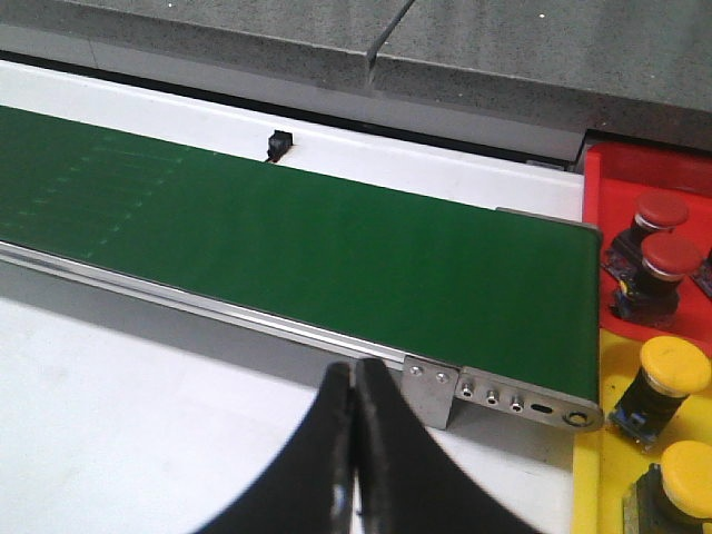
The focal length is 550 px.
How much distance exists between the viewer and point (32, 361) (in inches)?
15.81

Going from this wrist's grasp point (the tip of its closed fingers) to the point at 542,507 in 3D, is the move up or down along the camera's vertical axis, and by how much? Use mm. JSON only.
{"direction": "down", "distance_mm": 121}

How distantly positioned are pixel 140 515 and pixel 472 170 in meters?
0.425

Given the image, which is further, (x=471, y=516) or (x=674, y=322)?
(x=674, y=322)

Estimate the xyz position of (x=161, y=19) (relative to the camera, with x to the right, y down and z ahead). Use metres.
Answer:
(-0.207, -0.255, 0.601)

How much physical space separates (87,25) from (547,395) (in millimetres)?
637

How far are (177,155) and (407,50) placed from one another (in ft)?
0.830

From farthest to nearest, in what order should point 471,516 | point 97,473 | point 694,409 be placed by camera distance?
point 694,409 > point 97,473 > point 471,516

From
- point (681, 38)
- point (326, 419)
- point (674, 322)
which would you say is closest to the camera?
point (326, 419)

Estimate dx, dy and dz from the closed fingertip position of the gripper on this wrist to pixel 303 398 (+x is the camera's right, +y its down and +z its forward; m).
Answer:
(-0.038, 0.069, 0.267)

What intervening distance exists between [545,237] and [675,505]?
18.7 cm

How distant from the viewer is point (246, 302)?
1.156 ft

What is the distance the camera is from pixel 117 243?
0.390 m

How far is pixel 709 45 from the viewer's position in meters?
0.578

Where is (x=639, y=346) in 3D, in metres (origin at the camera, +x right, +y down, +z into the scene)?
(0.198, 0.064, 0.382)

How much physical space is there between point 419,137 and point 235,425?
0.376 m

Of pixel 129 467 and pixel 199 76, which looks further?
pixel 199 76

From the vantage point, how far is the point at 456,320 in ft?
1.126

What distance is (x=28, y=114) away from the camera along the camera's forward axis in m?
0.509

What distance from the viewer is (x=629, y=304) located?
0.405 metres

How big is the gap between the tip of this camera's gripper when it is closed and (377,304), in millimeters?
236

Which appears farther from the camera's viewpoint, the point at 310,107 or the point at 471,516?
the point at 310,107

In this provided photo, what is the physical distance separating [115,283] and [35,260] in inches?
2.57

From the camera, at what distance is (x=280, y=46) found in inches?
22.56

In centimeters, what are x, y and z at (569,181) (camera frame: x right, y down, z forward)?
(22.0, -7.3, 55.9)

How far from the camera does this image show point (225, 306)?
0.354m

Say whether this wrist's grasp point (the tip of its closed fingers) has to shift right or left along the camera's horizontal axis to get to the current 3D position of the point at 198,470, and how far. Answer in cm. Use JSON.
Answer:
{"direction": "left", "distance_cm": 10.0}
